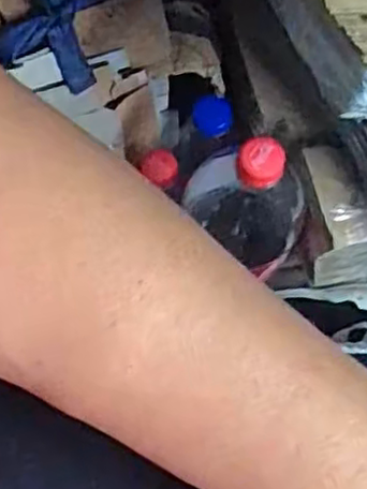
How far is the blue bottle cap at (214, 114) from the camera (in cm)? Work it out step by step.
Endpoints: (212, 94), (212, 139)
Physical span ≈ 3.7 cm
Span in pixels = 139 − 94 = 45 px
Focal length ≈ 750 px
Distance from the camera = focal length × physical span ÷ span in pixels = 750 × 3.7 ÷ 45 = 61.7 cm
